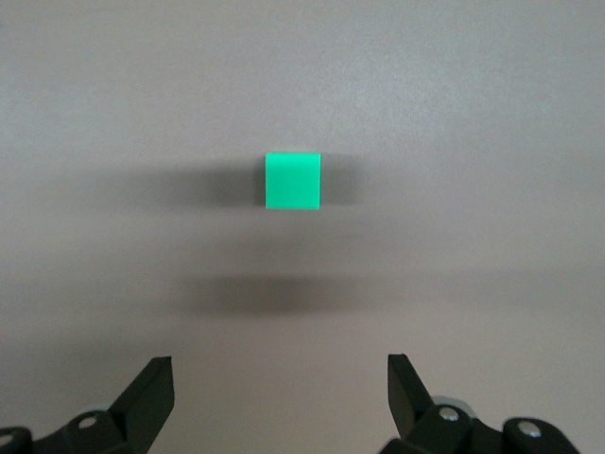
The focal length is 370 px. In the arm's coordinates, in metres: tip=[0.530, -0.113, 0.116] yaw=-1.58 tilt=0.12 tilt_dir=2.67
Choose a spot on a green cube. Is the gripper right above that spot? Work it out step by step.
Green cube: at (293, 174)
Spot straight below the gripper: (297, 270)
Gap right in the picture ≈ 0.000 m
Gap up in the picture ≈ 0.076 m
Picture right, in the arm's axes = (cos(yaw), sin(yaw)) = (cos(-1.58), sin(-1.58)) = (-0.009, -1.000)
Picture up, in the arm's axes = (-sin(yaw), cos(yaw)) = (1.000, -0.009)
Move = gap right * picture right + gap up * picture up = 0.000 * (-0.009, -1.000) + 0.076 * (1.000, -0.009) = (0.076, -0.001) m
Goal = tip + move = (0.530, -0.113) + (0.076, -0.001) = (0.606, -0.114) m
Length of the move = sqrt(0.076^2 + (-0.001)^2) = 0.076 m
Lined up (within 0.02 m)? 0.076 >= 0.02, so no
